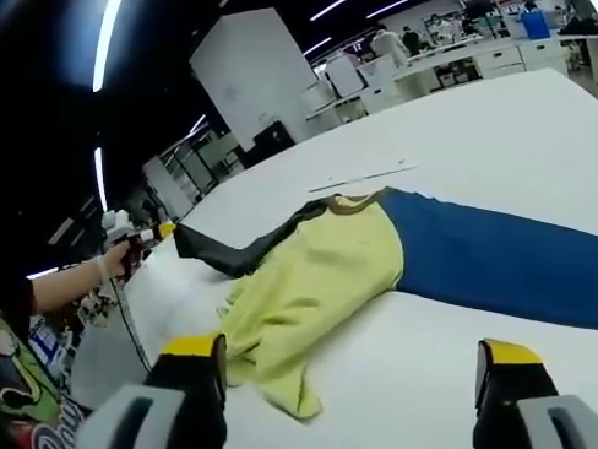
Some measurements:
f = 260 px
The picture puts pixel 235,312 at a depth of 0.34 meters.
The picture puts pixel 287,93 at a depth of 2.85 meters.
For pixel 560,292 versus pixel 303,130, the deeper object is pixel 303,130.
